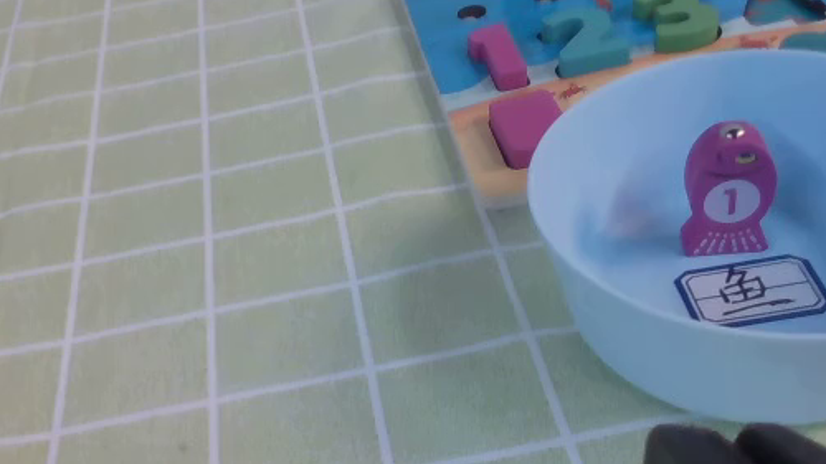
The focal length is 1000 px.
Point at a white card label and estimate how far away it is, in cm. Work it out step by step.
Location: (750, 293)
Endpoints: (684, 304), (819, 282)
Size in pixels = √((819 - 684)² + (304 - 282)²) = 137 px
Physical size ≈ 3.8 cm
Distance from the camera = focal length · physical size / size in pixels = 1000 · 3.8 / 137 = 27.7 cm
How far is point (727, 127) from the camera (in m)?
0.288
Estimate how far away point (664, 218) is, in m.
0.316
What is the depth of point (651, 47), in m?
0.391
